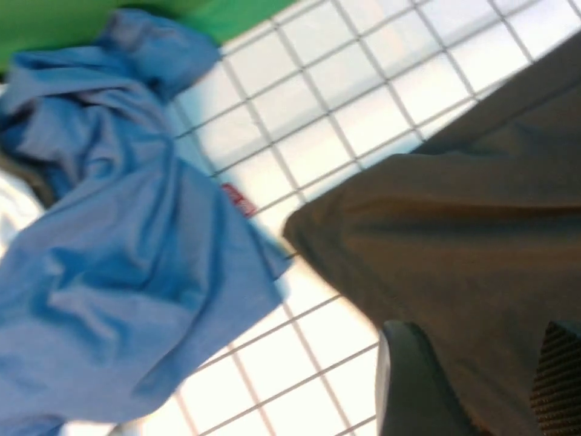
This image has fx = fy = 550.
What's the camera's distance to the spot at pixel column 514, row 287 (millimetres)? A rough figure will do.
=> 331
Depth reading at the spot at pixel column 244, row 222 (millimetres)? A rough figure will do.
=> 380
distance from the spot at pixel column 514, row 287 to the spot at pixel column 244, row 222 (millimetres)? A rough figure will do.
=> 176
